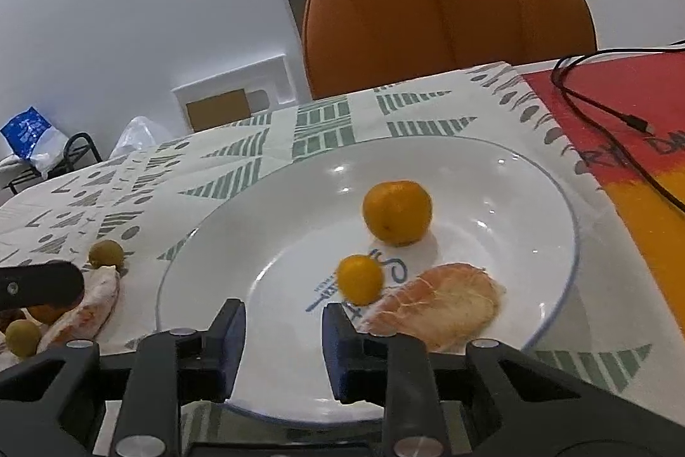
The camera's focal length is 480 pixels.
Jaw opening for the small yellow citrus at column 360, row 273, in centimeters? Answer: 2.3 cm
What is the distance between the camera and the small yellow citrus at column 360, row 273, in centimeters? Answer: 22.3 cm
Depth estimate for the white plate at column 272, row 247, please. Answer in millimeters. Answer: 288 mm
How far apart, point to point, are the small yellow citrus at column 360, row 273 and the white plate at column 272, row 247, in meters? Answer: 0.078 m
